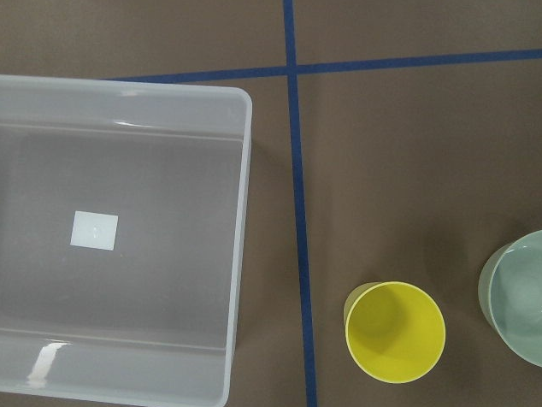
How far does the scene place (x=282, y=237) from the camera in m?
0.40

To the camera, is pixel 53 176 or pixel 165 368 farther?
pixel 53 176

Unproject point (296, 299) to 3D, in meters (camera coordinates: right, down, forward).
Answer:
(0.025, 0.095, 0.390)

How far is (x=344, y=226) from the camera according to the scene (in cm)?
39.5

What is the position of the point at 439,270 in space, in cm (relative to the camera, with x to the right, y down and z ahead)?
(16.5, 6.6, 38.8)

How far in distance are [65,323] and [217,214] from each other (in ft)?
0.61

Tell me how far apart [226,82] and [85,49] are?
0.16 metres

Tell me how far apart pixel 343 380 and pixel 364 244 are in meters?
0.13

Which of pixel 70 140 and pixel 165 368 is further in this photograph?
pixel 70 140

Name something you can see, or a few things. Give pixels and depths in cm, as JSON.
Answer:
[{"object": "box", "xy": [117, 254], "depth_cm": 39.9}, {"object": "bowl", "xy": [519, 297], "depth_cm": 38.3}, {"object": "cup", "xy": [395, 332], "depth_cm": 37.5}]

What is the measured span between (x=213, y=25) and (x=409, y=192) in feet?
0.88

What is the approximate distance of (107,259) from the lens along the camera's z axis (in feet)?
1.31

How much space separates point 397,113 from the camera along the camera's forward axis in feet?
1.32

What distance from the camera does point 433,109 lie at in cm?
40.2

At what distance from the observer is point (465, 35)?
1.337ft

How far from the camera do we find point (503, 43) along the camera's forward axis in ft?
1.33

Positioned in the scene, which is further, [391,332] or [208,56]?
[208,56]

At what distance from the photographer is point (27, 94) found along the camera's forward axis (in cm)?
34.6
